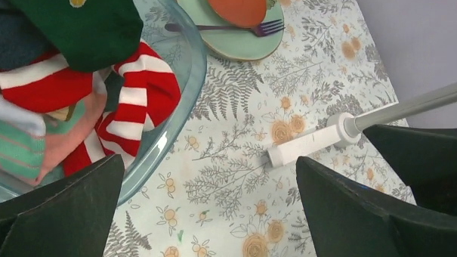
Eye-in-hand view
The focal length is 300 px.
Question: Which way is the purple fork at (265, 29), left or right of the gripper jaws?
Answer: Right.

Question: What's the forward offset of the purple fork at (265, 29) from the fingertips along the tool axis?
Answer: 13.5 inches more.

